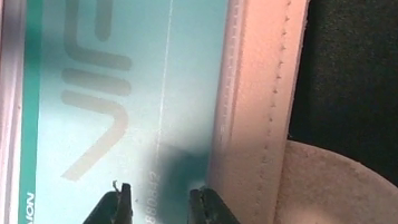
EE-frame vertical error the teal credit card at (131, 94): 1.9 cm up
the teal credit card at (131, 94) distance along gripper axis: 1.9 cm
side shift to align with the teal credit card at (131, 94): 0.7 cm to the left
